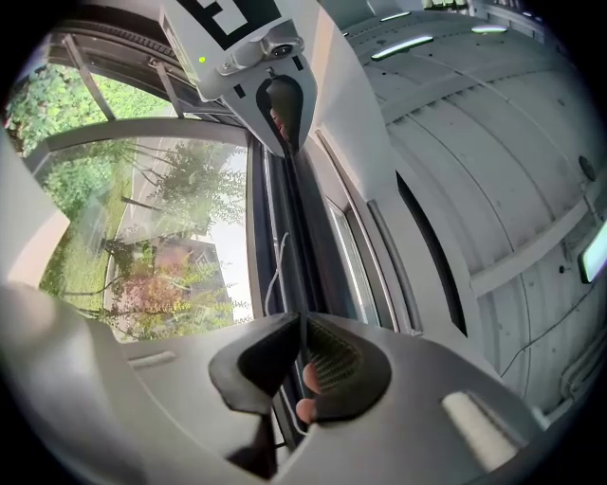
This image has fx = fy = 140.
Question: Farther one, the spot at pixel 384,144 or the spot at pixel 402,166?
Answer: the spot at pixel 402,166

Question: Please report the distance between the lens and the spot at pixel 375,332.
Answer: 6.6 centimetres

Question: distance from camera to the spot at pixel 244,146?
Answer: 33.0 centimetres

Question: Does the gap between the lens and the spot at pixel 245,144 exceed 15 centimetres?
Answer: yes

